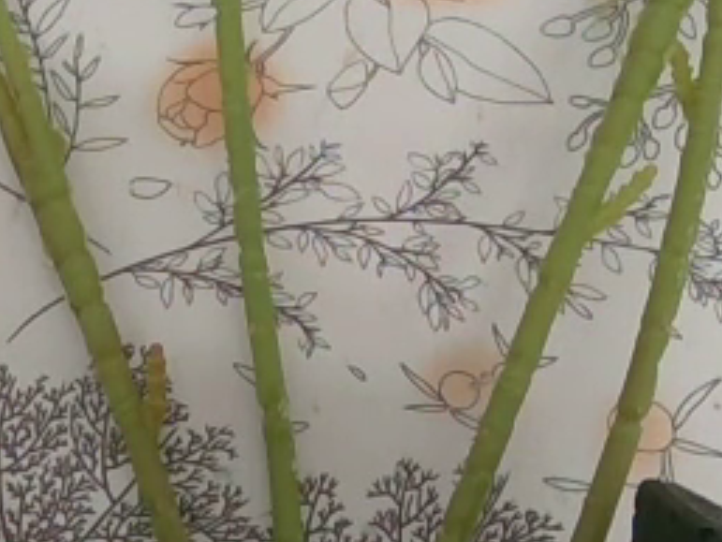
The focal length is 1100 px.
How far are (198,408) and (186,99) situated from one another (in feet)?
0.18

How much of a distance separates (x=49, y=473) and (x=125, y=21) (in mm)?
83

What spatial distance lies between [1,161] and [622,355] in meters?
0.11

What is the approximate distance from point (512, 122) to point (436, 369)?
4.8 centimetres

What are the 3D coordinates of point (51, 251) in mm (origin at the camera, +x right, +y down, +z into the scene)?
(-52, -3, 183)

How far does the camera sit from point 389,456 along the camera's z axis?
0.585 feet

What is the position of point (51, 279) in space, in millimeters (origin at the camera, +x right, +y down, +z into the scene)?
(-52, 1, 183)

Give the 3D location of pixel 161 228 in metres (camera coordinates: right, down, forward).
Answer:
(-0.034, -0.007, 0.188)

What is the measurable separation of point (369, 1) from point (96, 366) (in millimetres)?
84

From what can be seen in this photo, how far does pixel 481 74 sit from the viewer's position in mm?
204

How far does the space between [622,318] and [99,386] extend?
0.09m

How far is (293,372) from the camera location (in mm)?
182

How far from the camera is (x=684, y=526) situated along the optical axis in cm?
12.9

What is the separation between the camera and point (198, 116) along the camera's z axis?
19.6 cm

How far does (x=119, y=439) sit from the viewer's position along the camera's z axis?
6.89 inches

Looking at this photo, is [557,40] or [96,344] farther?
[557,40]

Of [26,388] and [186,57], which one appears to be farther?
[186,57]

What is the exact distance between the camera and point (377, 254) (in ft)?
0.62

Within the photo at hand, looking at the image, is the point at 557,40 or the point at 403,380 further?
the point at 557,40

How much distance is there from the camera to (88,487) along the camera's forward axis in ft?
0.56

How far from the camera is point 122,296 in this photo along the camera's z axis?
0.18 metres
